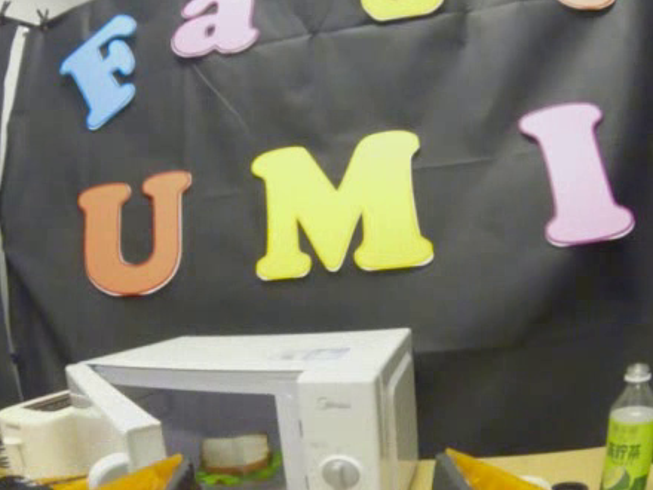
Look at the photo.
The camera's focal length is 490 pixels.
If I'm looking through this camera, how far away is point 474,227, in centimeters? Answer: I'd say 83.4 cm.
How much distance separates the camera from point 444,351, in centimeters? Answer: Approximately 82.4 cm.
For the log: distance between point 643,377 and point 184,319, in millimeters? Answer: Straight line: 865 mm.
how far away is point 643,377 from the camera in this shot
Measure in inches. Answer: Depth: 16.7 in.
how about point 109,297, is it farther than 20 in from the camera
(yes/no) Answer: yes
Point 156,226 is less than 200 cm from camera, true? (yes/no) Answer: yes
